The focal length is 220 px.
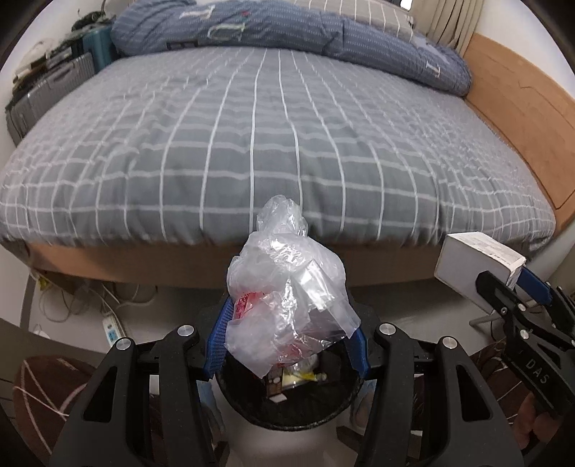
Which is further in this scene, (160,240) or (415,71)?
(415,71)

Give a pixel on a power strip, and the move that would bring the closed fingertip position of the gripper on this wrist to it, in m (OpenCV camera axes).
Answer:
(111,327), offset (-0.551, 0.255, 0.361)

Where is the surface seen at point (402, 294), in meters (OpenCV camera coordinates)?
(0.430, 0.214, 0.711)

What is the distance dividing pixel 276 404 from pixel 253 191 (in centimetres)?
45.1

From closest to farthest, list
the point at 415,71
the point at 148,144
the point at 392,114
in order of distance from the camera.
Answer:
the point at 148,144 → the point at 392,114 → the point at 415,71

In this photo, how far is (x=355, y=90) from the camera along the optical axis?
41.0cm

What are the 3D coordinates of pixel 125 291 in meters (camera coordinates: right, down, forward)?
(-0.539, 0.186, 0.588)

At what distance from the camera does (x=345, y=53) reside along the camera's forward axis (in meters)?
0.656

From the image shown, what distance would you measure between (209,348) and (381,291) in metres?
0.752

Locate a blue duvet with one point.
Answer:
(287, 28)

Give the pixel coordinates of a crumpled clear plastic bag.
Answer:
(287, 280)

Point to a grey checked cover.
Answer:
[270,143]

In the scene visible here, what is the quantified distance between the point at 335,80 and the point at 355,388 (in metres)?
0.675

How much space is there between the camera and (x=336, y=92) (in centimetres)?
37.5

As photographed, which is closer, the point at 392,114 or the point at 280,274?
the point at 280,274

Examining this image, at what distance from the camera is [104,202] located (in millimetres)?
186

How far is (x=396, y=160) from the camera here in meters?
0.243

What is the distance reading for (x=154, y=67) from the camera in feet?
1.461

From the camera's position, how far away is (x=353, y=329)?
0.073m

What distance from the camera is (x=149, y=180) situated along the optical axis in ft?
0.633

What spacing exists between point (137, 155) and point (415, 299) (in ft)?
2.932

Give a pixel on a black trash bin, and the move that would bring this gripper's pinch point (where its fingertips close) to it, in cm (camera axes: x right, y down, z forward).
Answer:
(287, 412), offset (0.5, 32.1, 20.9)
